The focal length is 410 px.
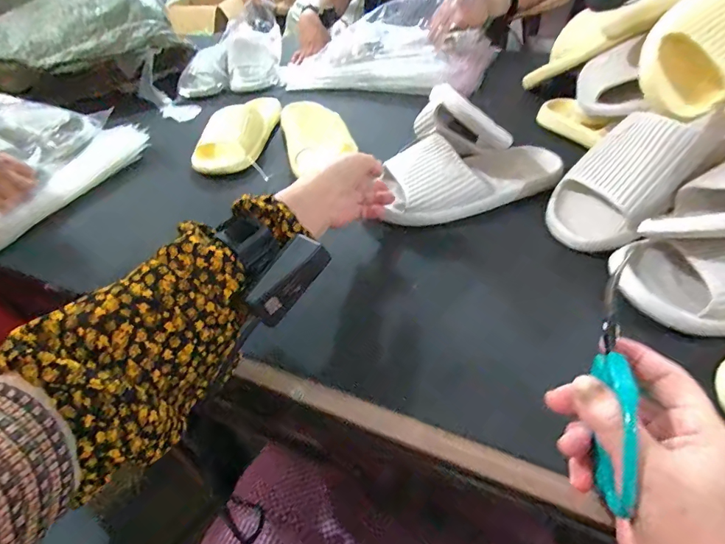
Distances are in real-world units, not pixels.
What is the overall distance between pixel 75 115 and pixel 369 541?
80.5cm

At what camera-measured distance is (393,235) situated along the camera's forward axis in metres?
0.478

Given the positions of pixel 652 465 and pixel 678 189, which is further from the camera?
pixel 678 189

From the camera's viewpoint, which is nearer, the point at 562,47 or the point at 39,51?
the point at 562,47

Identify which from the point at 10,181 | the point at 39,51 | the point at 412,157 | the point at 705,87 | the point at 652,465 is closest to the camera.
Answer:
the point at 652,465

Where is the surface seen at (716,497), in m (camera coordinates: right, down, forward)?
(0.168, 0.107, 0.209)

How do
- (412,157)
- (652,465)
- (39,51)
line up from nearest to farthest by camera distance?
(652,465), (412,157), (39,51)

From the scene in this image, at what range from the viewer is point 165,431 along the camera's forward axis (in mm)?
263

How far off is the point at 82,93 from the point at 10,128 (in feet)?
0.950

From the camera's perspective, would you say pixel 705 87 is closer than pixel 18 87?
Yes

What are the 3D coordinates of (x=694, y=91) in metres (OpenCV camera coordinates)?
(0.316, -0.173, 0.406)

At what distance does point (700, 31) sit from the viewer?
15.64 inches

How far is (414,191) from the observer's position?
49.3 cm

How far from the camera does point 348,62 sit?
2.756ft

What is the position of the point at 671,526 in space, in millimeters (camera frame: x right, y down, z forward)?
(146, 120, 206)

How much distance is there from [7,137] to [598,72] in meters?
0.913

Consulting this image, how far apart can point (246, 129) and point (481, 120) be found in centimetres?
35.7

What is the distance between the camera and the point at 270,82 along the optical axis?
0.905 metres

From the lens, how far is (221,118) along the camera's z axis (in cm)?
66.9

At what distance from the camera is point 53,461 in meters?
0.215

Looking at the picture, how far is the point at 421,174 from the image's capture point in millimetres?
505

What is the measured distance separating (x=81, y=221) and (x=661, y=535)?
715 millimetres

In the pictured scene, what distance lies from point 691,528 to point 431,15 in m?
0.876
